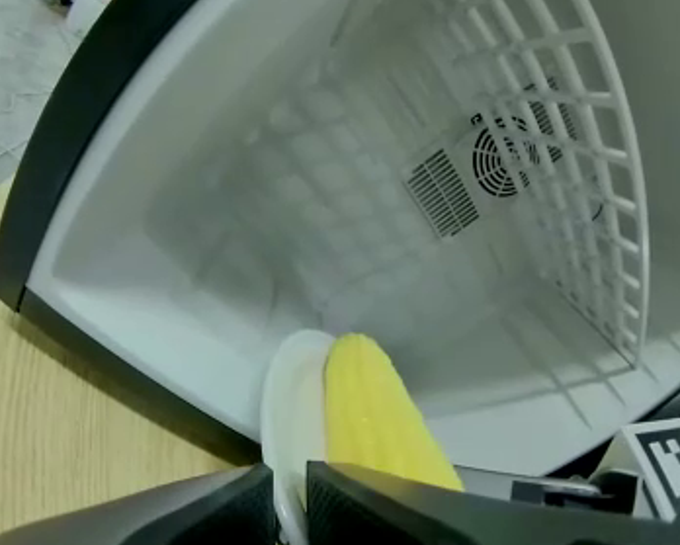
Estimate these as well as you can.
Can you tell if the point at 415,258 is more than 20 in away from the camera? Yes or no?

no

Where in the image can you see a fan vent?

495,153

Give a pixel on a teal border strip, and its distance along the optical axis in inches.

not visible

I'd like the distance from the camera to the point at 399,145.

11 in

